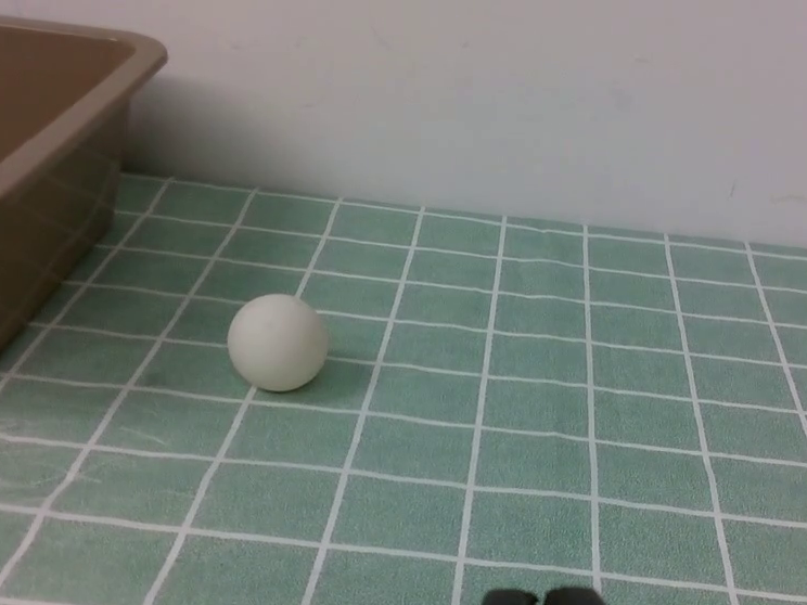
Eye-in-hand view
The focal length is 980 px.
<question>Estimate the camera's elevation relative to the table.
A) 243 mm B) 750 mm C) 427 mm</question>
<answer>A) 243 mm</answer>
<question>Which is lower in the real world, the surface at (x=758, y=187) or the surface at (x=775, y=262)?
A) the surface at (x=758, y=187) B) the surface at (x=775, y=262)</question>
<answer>B) the surface at (x=775, y=262)</answer>
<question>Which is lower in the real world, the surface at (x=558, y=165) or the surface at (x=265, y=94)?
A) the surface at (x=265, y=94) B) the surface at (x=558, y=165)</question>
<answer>B) the surface at (x=558, y=165)</answer>
